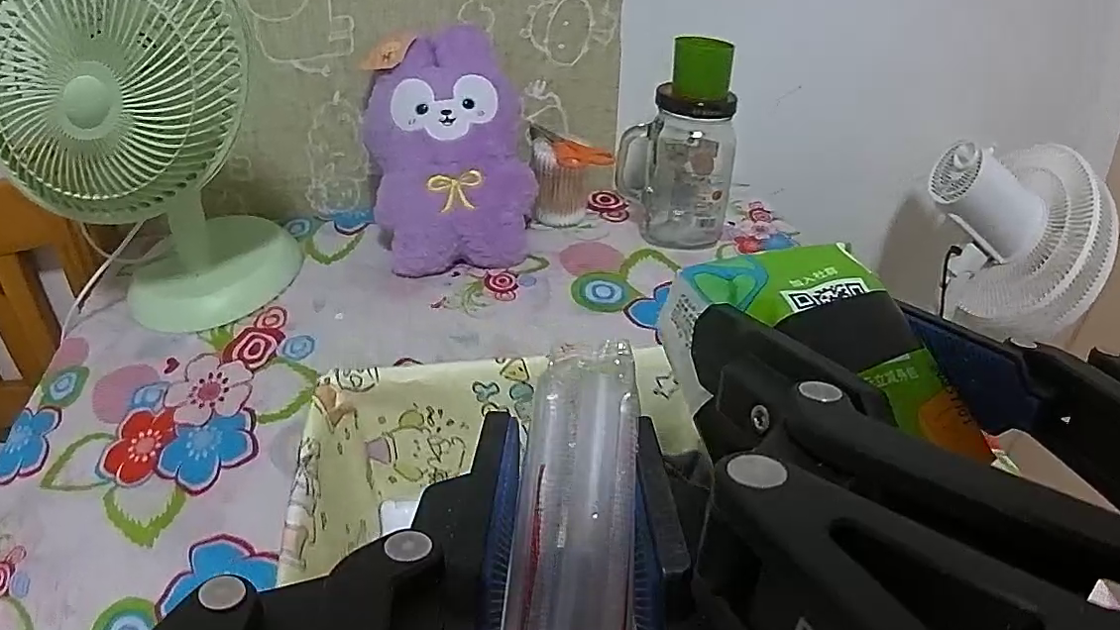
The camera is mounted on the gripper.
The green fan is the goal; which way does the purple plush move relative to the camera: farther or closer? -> closer
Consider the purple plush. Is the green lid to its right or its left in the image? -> right
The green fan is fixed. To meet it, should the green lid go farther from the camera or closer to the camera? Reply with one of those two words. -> closer
